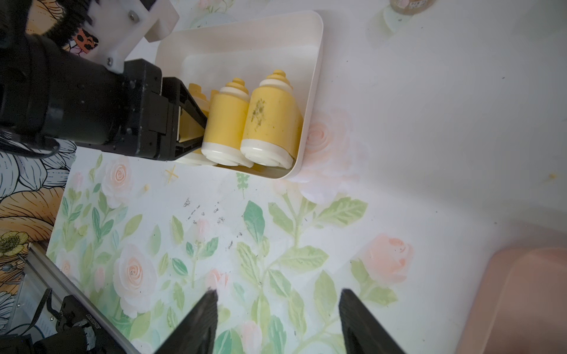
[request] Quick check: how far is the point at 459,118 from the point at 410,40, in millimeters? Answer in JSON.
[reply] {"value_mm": 98}
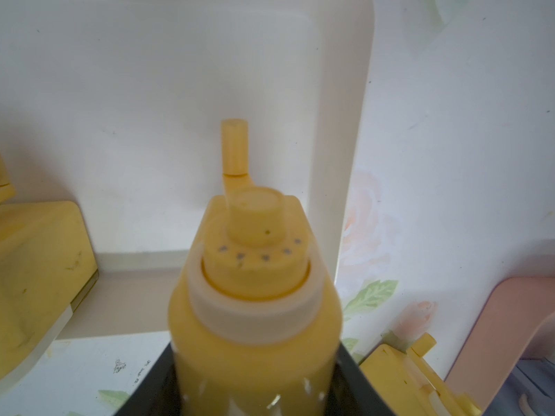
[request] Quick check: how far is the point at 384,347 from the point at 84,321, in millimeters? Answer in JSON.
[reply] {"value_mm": 265}
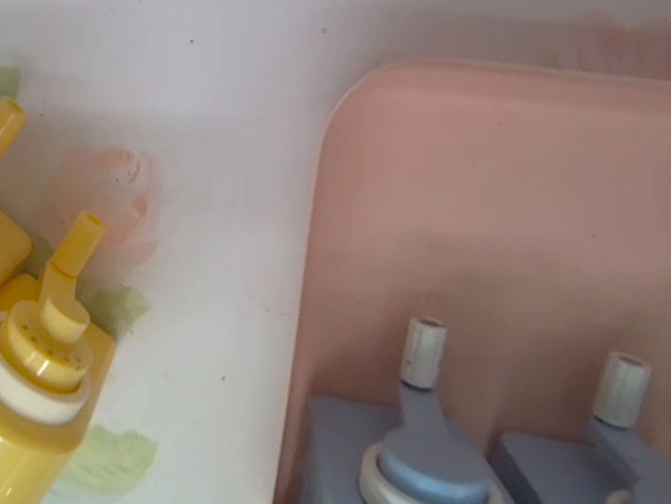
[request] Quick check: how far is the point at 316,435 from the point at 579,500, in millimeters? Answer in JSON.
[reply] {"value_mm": 76}
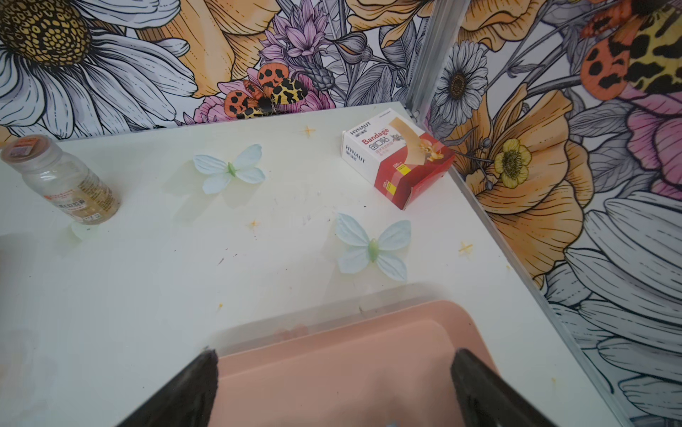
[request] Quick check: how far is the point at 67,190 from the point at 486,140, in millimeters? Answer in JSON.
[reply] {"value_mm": 566}
